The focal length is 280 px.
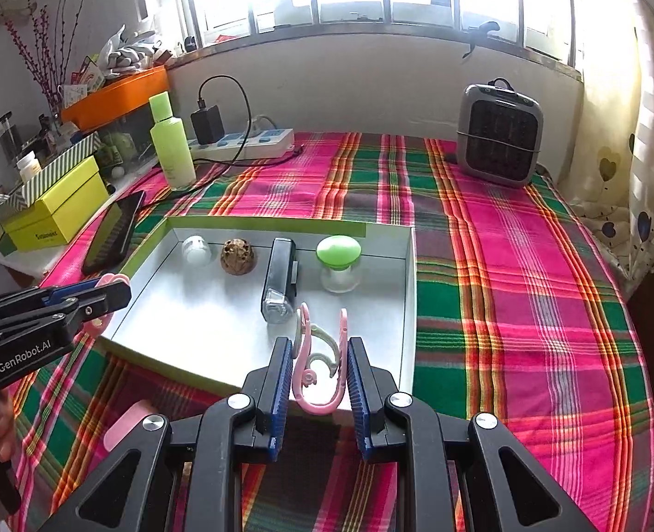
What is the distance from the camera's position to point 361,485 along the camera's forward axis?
0.398ft

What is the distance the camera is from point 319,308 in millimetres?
210

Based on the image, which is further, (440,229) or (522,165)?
(522,165)

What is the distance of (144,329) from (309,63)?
1.816 feet

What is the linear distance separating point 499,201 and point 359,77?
0.371 m

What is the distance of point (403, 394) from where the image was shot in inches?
3.15

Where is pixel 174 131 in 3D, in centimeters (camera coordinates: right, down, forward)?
(-21.2, -19.2, 32.6)

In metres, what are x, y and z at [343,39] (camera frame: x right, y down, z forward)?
(0.038, -0.444, 0.425)

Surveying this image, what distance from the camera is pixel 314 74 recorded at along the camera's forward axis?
488mm

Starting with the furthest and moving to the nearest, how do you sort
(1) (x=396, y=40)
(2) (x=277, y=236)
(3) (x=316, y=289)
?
(1) (x=396, y=40) > (2) (x=277, y=236) > (3) (x=316, y=289)

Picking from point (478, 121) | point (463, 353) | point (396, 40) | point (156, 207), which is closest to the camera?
point (463, 353)

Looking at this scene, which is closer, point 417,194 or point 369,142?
point 417,194

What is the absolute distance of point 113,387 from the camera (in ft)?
0.539

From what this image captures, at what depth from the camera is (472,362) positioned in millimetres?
167

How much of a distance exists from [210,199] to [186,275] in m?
0.140

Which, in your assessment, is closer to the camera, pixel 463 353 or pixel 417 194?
pixel 463 353

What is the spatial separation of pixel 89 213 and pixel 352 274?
19.37 inches

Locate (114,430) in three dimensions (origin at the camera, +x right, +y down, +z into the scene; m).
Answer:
(-0.135, 0.104, 0.120)

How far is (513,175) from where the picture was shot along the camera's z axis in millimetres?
310

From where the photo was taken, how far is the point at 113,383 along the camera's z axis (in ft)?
0.546

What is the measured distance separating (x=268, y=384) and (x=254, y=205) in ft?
0.869

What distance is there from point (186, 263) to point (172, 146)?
0.203 metres

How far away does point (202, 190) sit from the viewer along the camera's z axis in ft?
1.211
